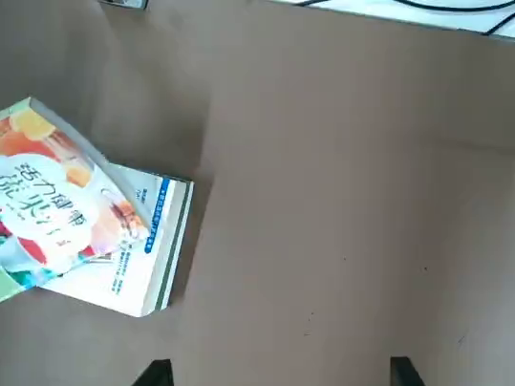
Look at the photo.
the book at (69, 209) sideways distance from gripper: left by 22.8 cm
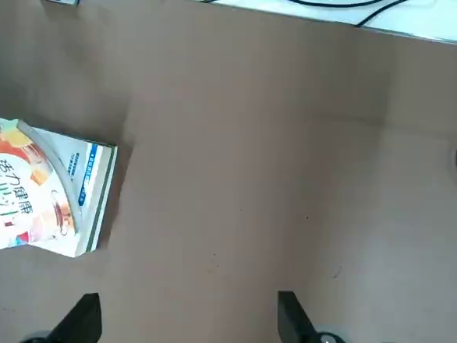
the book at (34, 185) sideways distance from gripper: left by 23.6 cm
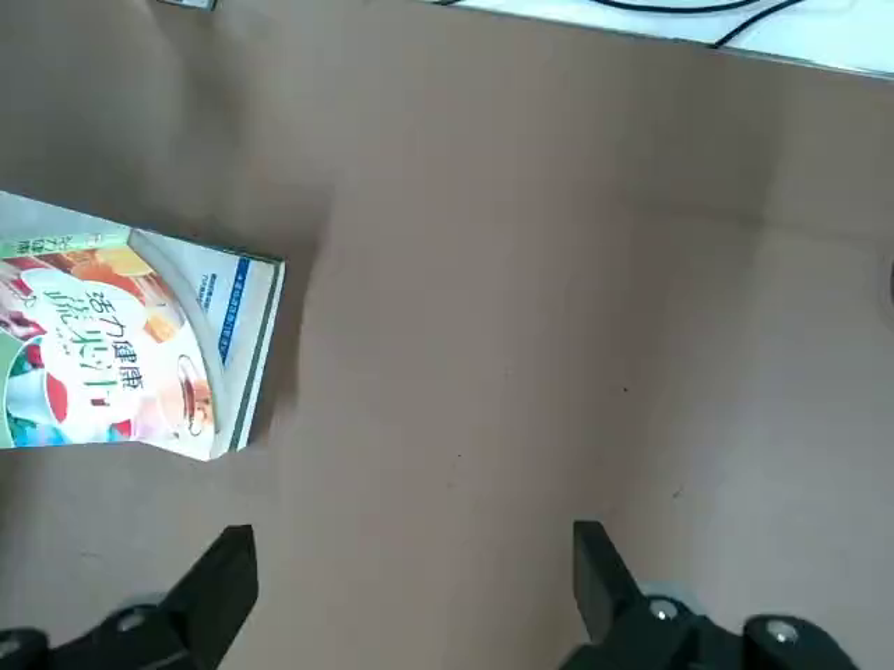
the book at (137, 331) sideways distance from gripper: left by 24.0 cm
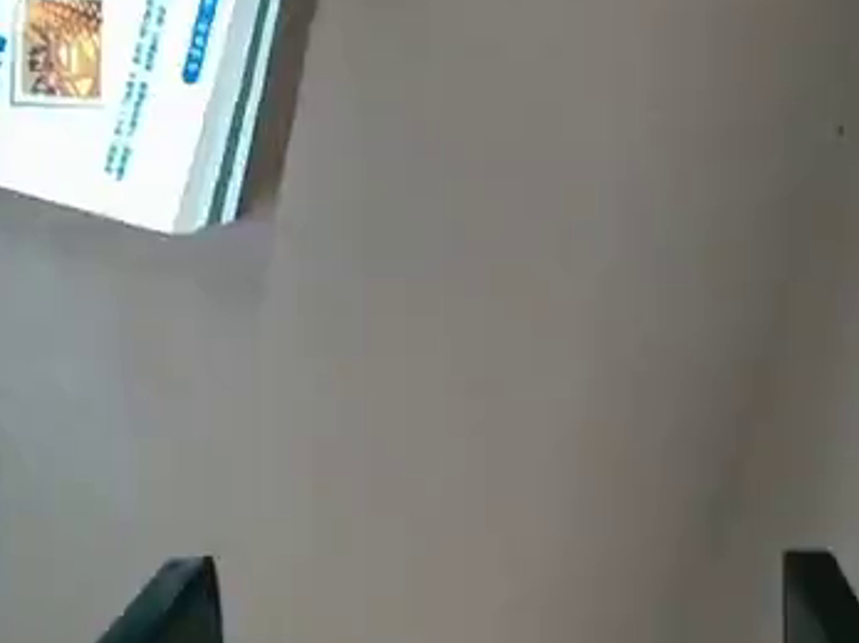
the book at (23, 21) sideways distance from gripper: left by 26.2 cm
